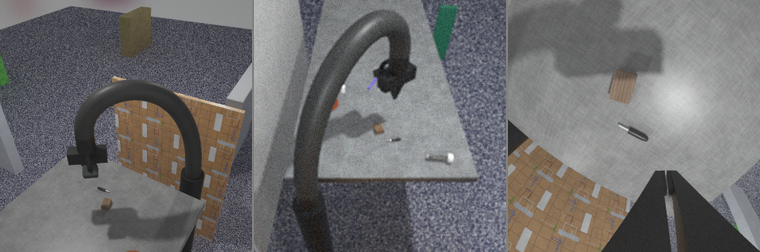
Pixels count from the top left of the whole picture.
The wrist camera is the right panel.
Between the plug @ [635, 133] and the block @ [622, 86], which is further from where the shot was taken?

plug

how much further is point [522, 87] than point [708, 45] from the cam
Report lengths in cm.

4.5

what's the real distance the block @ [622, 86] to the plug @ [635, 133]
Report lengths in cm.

7.3

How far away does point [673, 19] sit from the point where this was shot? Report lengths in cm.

15.6

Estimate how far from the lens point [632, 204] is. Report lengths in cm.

137.8

